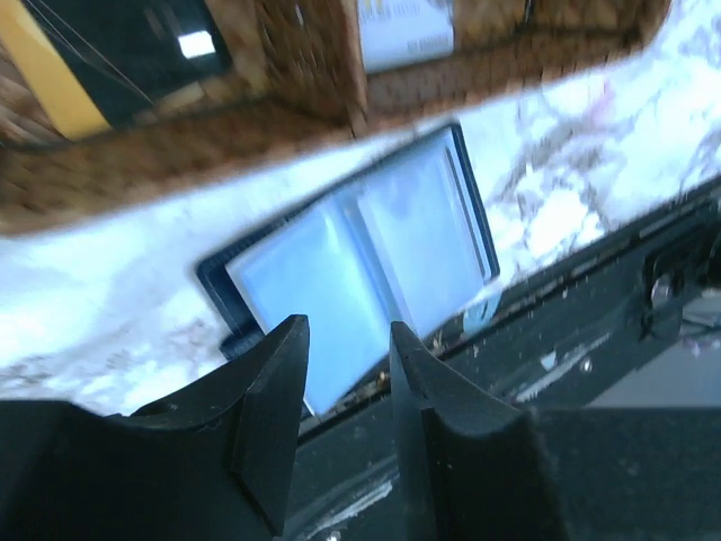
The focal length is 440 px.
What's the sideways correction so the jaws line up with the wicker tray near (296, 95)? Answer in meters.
left by 0.019 m
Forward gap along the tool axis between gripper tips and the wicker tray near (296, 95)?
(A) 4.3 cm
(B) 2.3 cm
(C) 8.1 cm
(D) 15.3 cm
C
